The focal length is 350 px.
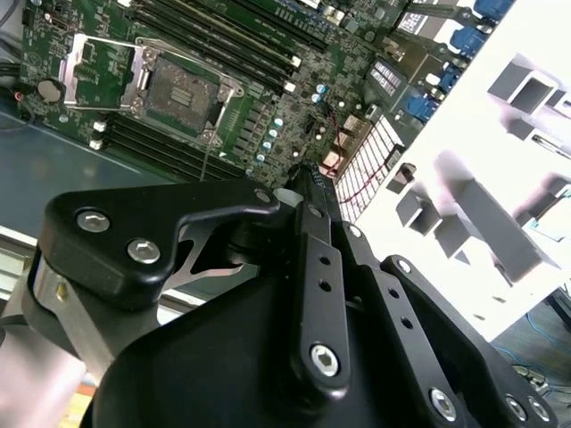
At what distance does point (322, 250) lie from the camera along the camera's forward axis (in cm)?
10.0

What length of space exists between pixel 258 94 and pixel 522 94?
0.784ft

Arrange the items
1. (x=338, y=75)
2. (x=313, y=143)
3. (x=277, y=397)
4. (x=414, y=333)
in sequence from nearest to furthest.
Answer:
(x=277, y=397)
(x=414, y=333)
(x=338, y=75)
(x=313, y=143)

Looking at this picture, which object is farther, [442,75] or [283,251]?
[442,75]

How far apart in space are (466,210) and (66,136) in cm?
42.3

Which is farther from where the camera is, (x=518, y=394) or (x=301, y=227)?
(x=301, y=227)

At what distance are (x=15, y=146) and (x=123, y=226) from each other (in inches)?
12.45

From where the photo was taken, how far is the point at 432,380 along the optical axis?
0.07 meters

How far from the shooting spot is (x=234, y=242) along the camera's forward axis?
4.45 inches

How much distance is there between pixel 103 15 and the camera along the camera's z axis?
29.8cm

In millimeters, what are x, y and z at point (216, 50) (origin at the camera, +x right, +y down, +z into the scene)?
(-59, -141, 307)

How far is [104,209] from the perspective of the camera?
0.08 metres

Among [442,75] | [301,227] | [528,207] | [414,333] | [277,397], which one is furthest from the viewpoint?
[528,207]

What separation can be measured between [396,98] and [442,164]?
7.07 inches

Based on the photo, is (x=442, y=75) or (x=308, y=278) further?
(x=442, y=75)

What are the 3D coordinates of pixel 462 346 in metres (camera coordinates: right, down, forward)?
(0.048, 0.037, 0.095)

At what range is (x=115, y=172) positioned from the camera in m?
0.35

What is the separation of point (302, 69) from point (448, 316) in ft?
0.87

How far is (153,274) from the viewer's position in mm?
72

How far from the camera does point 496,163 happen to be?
371mm

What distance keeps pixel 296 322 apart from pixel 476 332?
60 mm

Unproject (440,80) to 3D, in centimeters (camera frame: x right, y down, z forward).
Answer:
(9.2, -7.7, 20.7)

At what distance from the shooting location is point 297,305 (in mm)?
76
